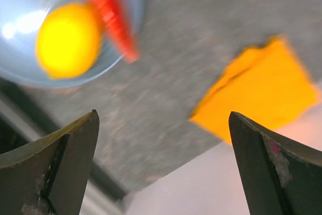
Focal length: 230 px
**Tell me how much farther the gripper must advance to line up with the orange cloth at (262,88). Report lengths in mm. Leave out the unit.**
204

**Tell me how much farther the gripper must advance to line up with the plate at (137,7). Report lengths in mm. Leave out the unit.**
201

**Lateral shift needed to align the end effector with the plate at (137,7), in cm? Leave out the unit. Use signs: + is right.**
-3.6

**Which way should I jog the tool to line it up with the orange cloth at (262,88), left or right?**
right

